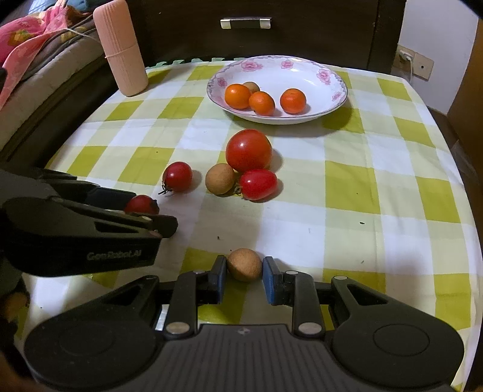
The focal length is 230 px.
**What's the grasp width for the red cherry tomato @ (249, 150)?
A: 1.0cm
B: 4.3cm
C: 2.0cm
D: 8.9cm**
B: 4.3cm

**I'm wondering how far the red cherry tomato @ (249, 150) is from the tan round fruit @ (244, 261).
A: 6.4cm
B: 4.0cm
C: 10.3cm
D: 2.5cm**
C: 10.3cm

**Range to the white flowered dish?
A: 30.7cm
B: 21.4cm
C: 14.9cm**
A: 30.7cm

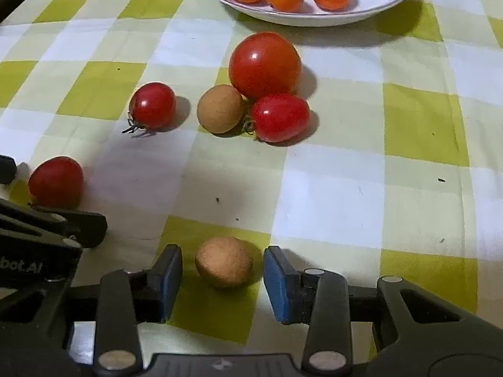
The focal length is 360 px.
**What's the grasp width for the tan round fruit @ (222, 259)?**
2.4cm

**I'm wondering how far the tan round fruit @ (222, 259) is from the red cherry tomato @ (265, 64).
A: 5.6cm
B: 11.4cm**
B: 11.4cm

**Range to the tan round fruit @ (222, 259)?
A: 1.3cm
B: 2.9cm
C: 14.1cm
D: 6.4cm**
C: 14.1cm

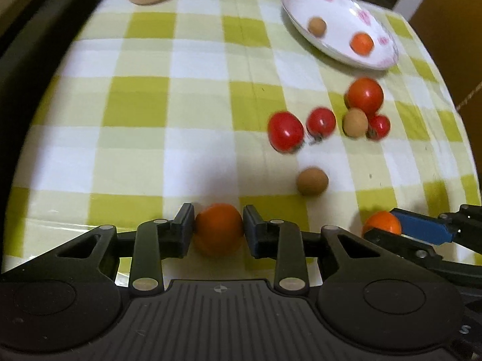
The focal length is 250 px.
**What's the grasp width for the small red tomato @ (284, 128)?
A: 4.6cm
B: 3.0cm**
B: 3.0cm

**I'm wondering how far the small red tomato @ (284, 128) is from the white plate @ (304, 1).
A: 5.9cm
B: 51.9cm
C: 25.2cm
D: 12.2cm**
C: 25.2cm

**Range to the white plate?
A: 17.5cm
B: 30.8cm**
B: 30.8cm

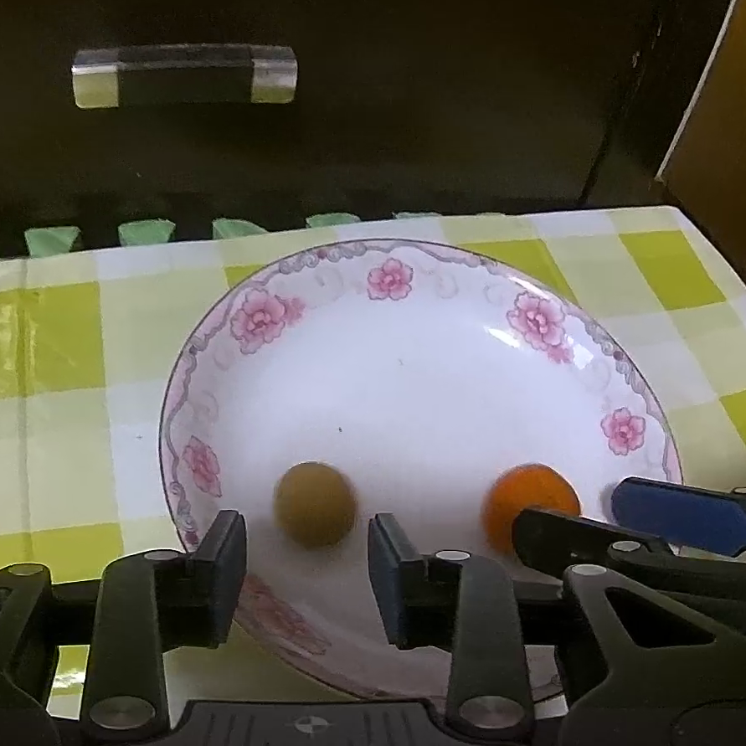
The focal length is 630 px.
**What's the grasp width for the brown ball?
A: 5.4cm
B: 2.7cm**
B: 2.7cm

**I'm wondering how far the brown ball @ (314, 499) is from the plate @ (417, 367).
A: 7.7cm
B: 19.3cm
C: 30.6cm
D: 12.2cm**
A: 7.7cm

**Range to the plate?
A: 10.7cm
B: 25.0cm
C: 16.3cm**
B: 25.0cm

